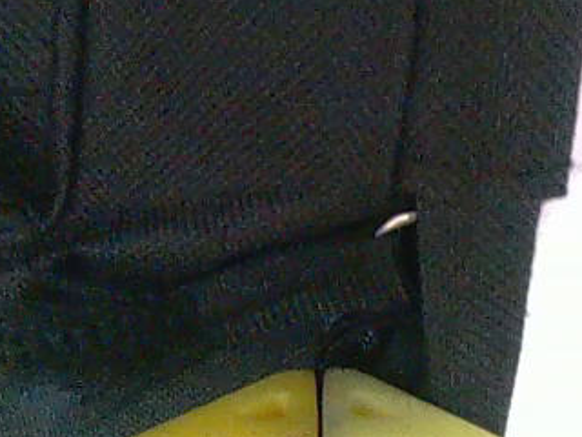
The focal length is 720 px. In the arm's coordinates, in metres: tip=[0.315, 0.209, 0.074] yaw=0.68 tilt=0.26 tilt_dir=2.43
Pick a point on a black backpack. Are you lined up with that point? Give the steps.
Black backpack: at (159, 40)
Where the gripper would land: (327, 334)
Offset right in the image ~ -0.026 m
Offset up in the image ~ 0.048 m
Image right, in the arm's axes = (cos(yaw), sin(yaw)) = (cos(0.68), sin(0.68)) = (0.778, 0.629)
Image up, in the arm's axes = (-sin(yaw), cos(yaw)) = (-0.629, 0.778)
Move = offset right * image right + offset up * image up = -0.026 * (0.778, 0.629) + 0.048 * (-0.629, 0.778) = (-0.050, 0.021) m
Target = tip + move = (0.315, 0.209) + (-0.050, 0.021) = (0.265, 0.230) m
Length of the move = sqrt((-0.050)**2 + 0.021**2) = 0.054 m
Lined up (within 0.02 m)? 0.054 >= 0.02, so no
